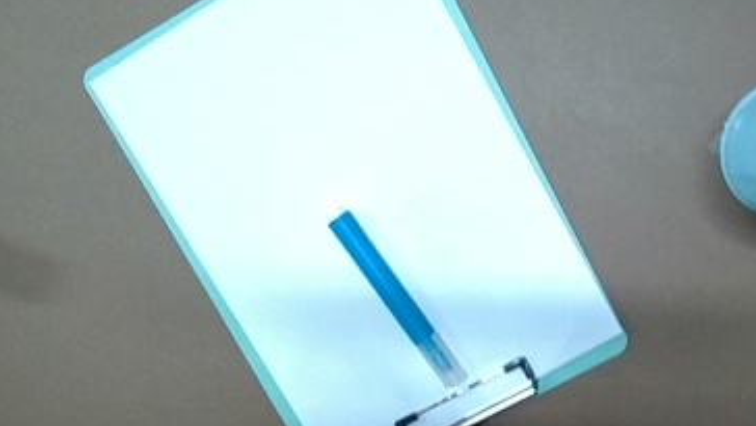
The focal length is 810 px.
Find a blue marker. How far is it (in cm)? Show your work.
Location: (345, 227)
Edges: (337, 216), (459, 384)
Size in pixels = √((459 − 337)² + (384 − 216)²) = 208 px
Physical size ≈ 13.0 cm
Depth = focal length × physical size ÷ size in pixels = 810 × 13.0 ÷ 208 = 50.6 cm
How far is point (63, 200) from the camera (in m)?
0.51
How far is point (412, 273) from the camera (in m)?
0.51
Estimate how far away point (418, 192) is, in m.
0.49
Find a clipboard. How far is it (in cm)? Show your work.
Location: (327, 88)
Edges: (205, 284), (511, 116)
Size in pixels = √((511 − 205)² + (284 − 116)²) = 349 px
Physical size ≈ 21.9 cm
Depth = focal length × physical size ÷ size in pixels = 810 × 21.9 ÷ 349 = 50.8 cm
